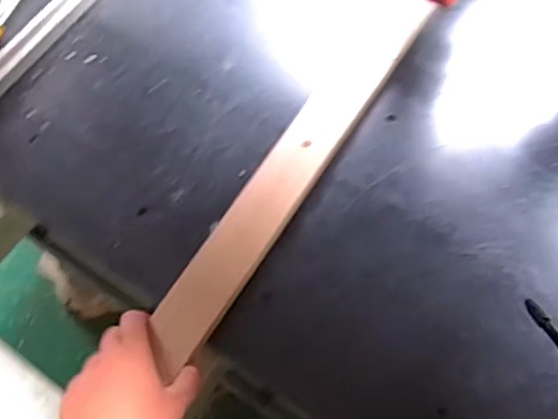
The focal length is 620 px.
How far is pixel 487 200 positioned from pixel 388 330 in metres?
0.165

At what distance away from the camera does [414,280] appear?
55.6cm

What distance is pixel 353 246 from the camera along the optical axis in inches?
22.59

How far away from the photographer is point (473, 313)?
540 mm

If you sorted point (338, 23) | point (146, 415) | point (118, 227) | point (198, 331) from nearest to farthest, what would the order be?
point (146, 415) < point (198, 331) < point (118, 227) < point (338, 23)

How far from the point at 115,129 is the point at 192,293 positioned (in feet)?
0.686

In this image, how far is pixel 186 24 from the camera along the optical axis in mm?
691

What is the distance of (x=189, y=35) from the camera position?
68.3cm

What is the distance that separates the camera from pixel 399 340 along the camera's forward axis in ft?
1.771

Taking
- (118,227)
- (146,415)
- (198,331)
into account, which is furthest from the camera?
(118,227)

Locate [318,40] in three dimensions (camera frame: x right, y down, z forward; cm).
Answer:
(4.4, -18.5, 66.9)

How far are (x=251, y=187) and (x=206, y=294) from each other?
4.29 inches

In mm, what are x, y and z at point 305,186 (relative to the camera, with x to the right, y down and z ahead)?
(26, -22, 583)

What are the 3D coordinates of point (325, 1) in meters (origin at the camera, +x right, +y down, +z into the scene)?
(0.053, -0.238, 0.695)

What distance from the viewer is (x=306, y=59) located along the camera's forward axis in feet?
2.160

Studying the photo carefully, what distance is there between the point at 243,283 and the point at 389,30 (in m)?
0.316

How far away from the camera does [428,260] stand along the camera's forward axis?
1.849 ft

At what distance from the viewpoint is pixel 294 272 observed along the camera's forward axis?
565 mm

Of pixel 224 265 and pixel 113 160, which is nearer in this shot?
pixel 224 265

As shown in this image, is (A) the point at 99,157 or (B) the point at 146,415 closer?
(B) the point at 146,415

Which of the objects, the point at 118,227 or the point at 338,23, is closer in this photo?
the point at 118,227

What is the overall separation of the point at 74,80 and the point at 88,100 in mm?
32

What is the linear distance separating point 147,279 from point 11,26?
34.1 centimetres
